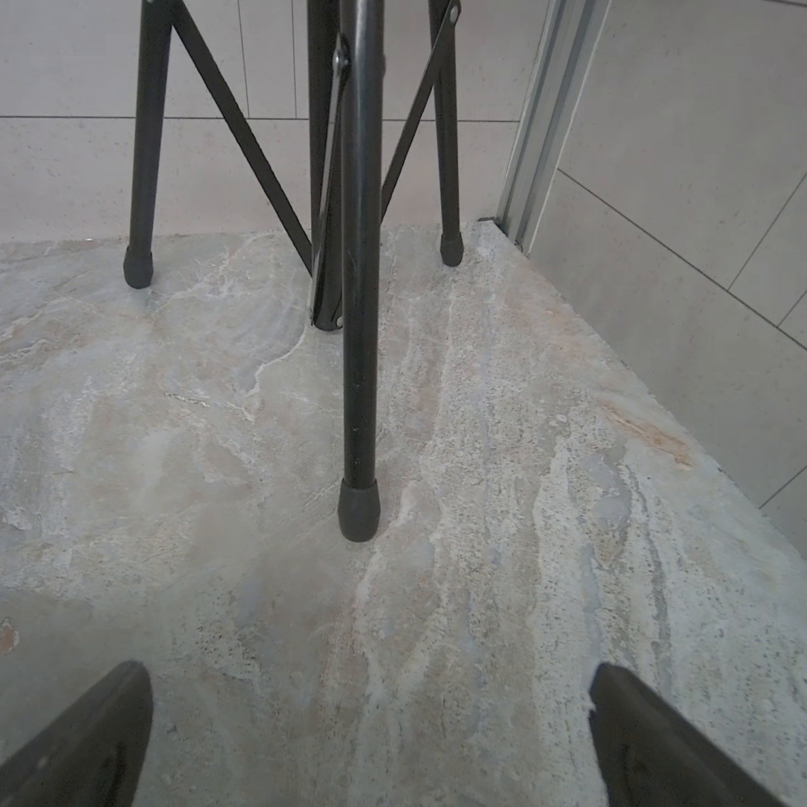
Operator: For alignment with the music stand at [360, 343], how should the TCP move sideways and vertically in the tool frame?
Robot: Shift it 0.5 cm left and 3.7 cm up.
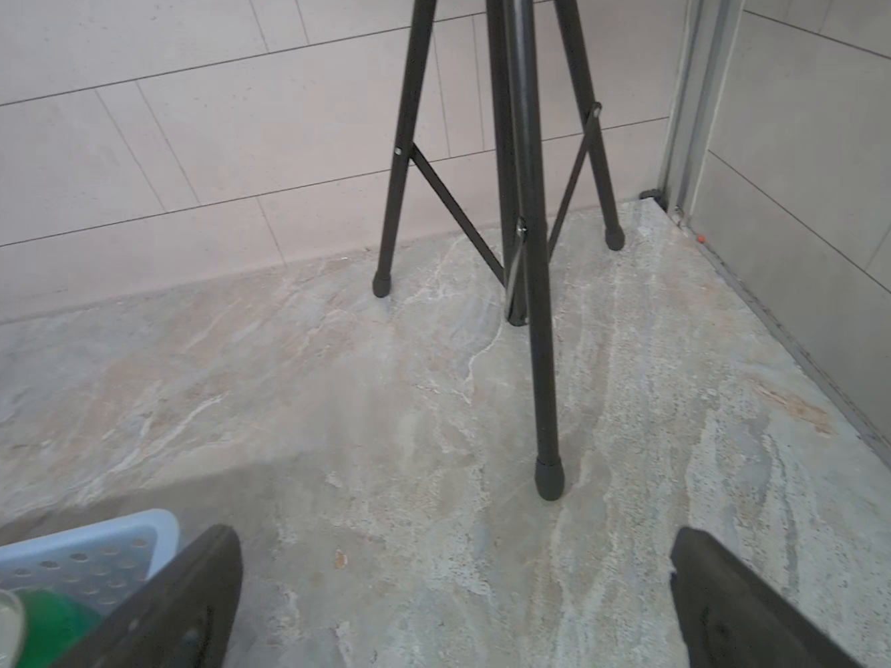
Operator: For alignment with the green can at [55, 620], how should the TCP move sideways and vertically in the tool frame?
Robot: Shift it 15.7 cm left and 9.8 cm down.
